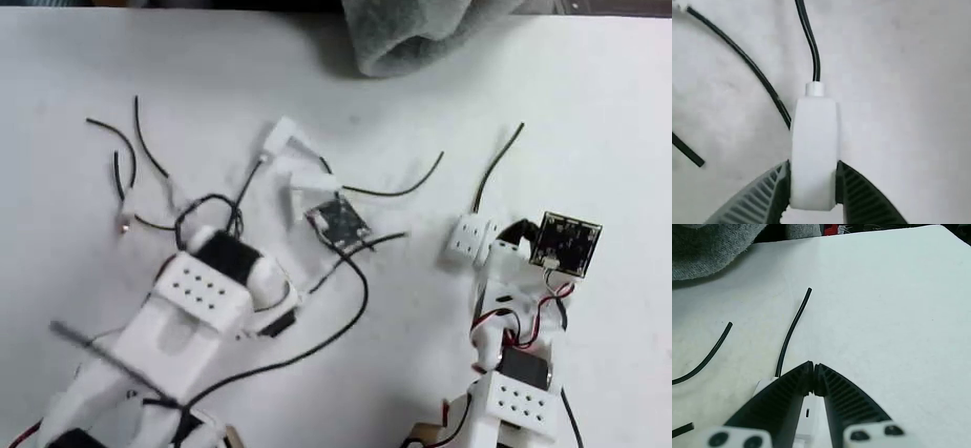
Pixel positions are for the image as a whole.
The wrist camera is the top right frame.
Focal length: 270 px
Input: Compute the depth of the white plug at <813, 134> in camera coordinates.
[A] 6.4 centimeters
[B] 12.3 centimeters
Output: [B]
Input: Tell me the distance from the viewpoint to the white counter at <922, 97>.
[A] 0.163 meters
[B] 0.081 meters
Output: [A]
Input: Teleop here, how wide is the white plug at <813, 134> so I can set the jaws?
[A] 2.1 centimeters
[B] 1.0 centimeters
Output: [A]
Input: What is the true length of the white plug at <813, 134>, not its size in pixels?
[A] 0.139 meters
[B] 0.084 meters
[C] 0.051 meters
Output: [C]
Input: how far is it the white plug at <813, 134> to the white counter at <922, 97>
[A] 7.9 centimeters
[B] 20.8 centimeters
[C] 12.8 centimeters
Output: [A]
